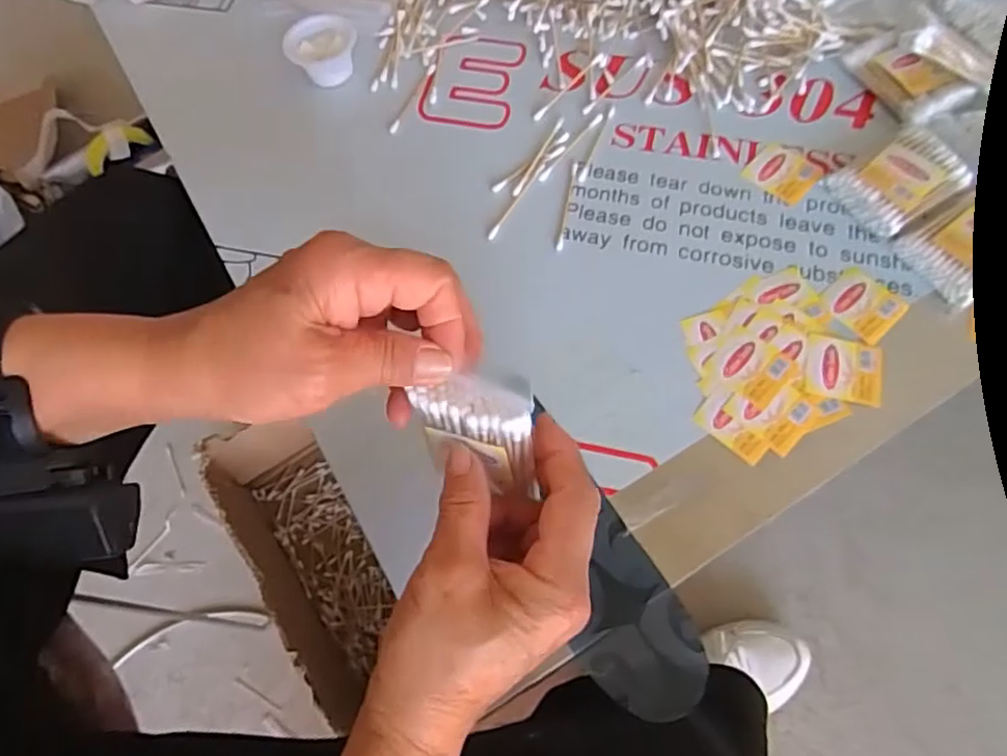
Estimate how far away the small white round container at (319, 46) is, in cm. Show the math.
Edge pixels: (281, 42), (356, 42)
Physical size ≈ 5.8 cm
Apparent size = 356 - 281 = 75 px
Focal length ≈ 650 px
Depth = focal length × physical size / apparent size = 650 × 5.8 / 75 = 50.3 cm
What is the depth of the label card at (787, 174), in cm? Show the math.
Edge pixels: (757, 153), (805, 195)
Physical size ≈ 4.4 cm
Apparent size = √((805 - 757)² + (195 - 153)²) = 64 px
Depth = focal length × physical size / apparent size = 650 × 4.4 / 64 = 44.7 cm
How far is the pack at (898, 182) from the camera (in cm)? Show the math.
Edge pixels: (850, 215), (951, 148)
Physical size ≈ 8.0 cm
Apparent size = √((951 - 850)² + (215 - 148)²) = 121 px
Depth = focal length × physical size / apparent size = 650 × 8.0 / 121 = 43.0 cm
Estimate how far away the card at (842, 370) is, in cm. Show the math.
Edge pixels: (801, 370), (883, 370)
Physical size ≈ 4.9 cm
Apparent size = 883 - 801 = 82 px
Depth = focal length × physical size / apparent size = 650 × 4.9 / 82 = 38.8 cm
